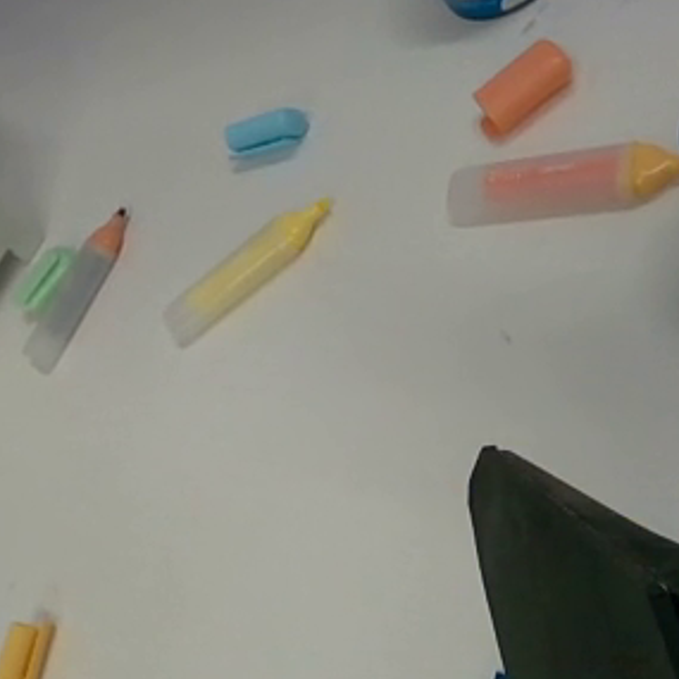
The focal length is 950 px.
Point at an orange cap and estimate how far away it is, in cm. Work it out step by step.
Location: (539, 72)
Opposite edges: (483, 119), (565, 53)
Apparent size = sqrt((565 - 483)^2 + (119 - 53)^2) = 105 px
Real size ≈ 4.2 cm
Distance from the camera = focal length * real size / apparent size = 950 * 4.2 / 105 = 38.0 cm
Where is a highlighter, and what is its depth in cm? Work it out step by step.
Location: (272, 248)
Opposite edges: (170, 332), (329, 203)
Apparent size = sqrt((329 - 170)^2 + (332 - 203)^2) = 205 px
Real size ≈ 10.5 cm
Distance from the camera = focal length * real size / apparent size = 950 * 10.5 / 205 = 48.7 cm
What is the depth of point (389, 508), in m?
0.377
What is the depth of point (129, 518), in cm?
46.1
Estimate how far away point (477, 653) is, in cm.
33.3
